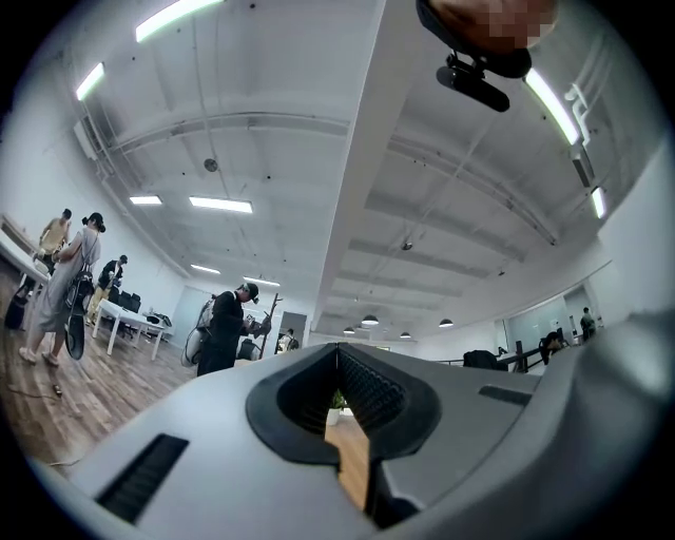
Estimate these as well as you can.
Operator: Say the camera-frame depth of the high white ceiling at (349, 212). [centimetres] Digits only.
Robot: 119.4
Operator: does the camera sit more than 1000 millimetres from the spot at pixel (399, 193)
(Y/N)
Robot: Y
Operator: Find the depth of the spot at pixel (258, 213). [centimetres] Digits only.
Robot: 314.9
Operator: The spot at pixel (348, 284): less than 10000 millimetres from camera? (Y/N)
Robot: Y
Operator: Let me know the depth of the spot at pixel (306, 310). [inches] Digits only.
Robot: 218.7
